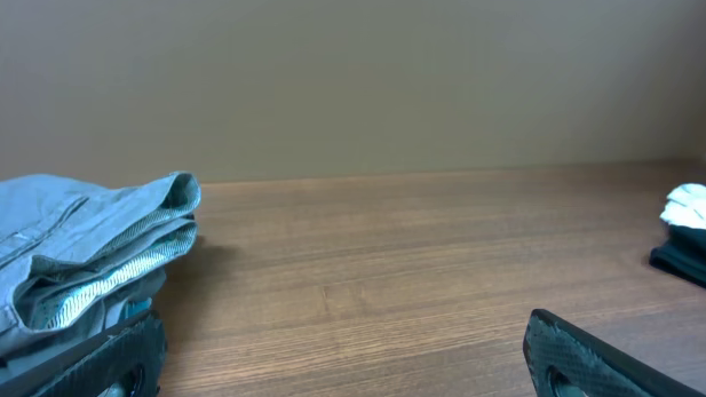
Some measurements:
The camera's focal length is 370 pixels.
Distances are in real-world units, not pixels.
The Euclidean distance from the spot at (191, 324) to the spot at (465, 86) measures 0.534 m.
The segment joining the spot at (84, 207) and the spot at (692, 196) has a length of 0.857 m.
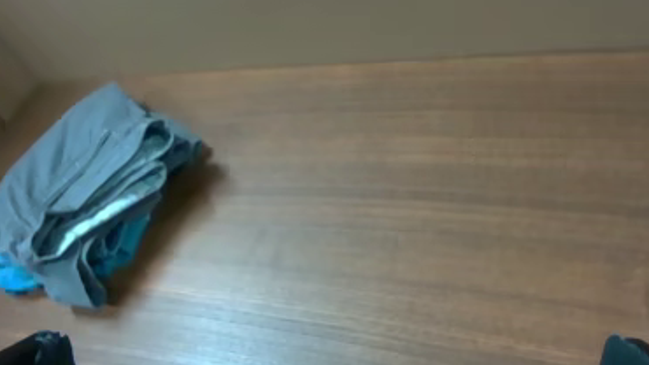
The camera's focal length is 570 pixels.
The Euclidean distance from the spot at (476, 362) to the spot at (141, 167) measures 0.438 m.
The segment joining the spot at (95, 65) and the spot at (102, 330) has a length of 0.529 m.
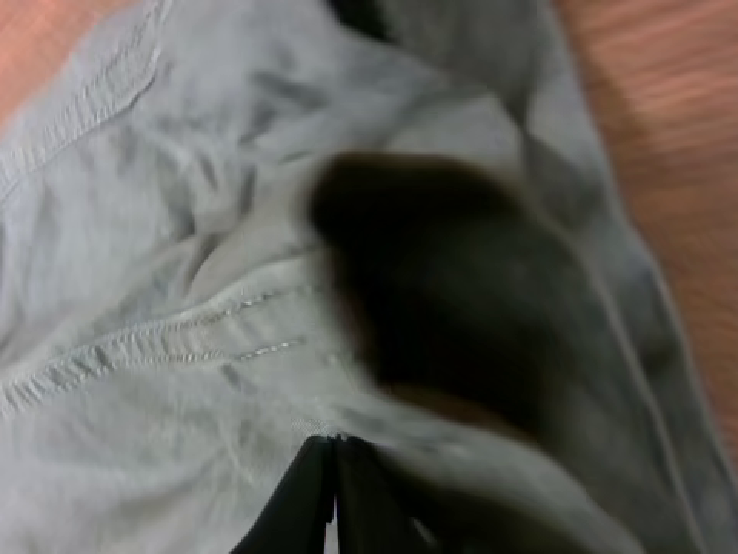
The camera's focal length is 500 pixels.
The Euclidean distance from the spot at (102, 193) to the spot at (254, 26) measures 0.074 m.
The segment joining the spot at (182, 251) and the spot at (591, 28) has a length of 0.103 m.
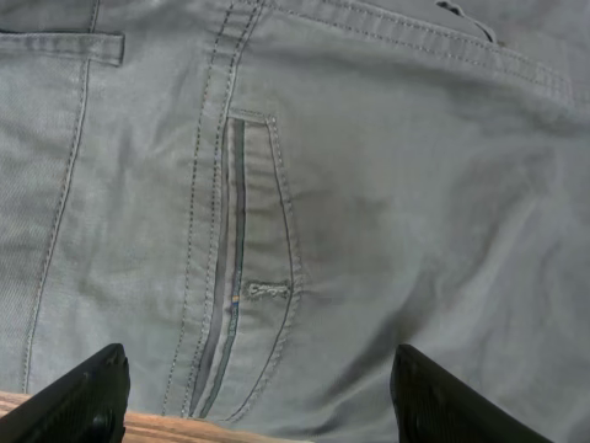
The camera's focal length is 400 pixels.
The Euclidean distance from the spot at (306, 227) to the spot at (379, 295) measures 0.054 m.
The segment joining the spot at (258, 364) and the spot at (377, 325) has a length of 0.065 m.
